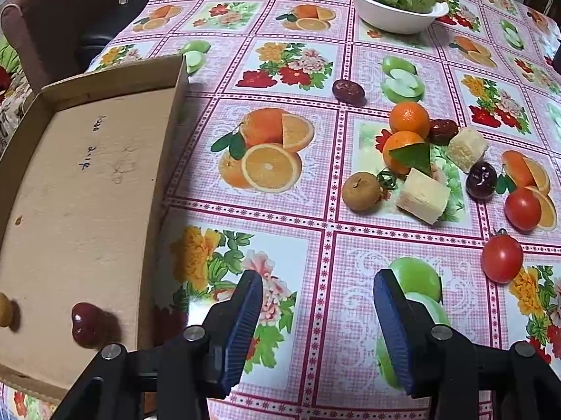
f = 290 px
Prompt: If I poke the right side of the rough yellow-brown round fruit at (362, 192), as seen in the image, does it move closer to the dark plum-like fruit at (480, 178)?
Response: no

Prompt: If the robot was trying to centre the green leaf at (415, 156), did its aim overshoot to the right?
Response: no

